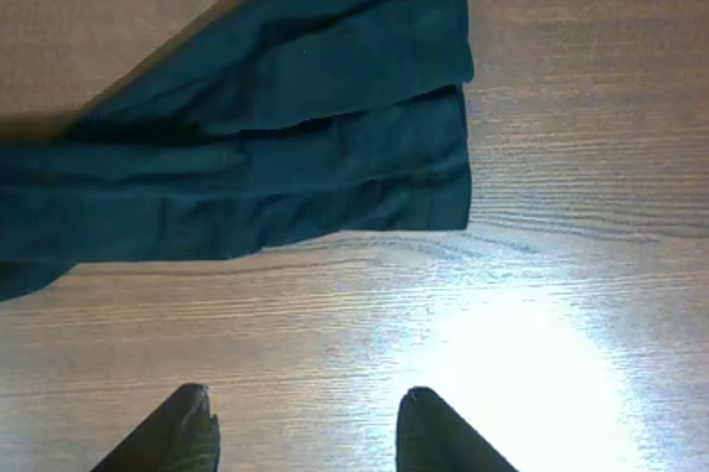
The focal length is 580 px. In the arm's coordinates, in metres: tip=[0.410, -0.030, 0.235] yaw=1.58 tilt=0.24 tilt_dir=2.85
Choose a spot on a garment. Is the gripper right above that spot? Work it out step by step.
Garment: pixel (280, 140)
Going straight down, the gripper lands at: (277, 182)
Gap right in the picture ≈ 0.002 m
Gap up in the picture ≈ 0.023 m
Picture right, in the arm's axes = (cos(yaw), sin(yaw)) = (cos(1.58), sin(1.58)) = (-0.009, 1.000)
Picture up, in the arm's axes = (-sin(yaw), cos(yaw)) = (-1.000, -0.009)
Move = gap right · picture right + gap up · picture up = 0.002 · (-0.009, 1.000) + 0.023 · (-1.000, -0.009) = (-0.023, 0.002) m
Target = tip + move = (0.410, -0.030) + (-0.023, 0.002) = (0.387, -0.028) m
Length of the move = √((-0.023)² + 0.002²) = 0.023 m
Lined up (within 0.02 m)? 0.023 ≥ 0.02, so no
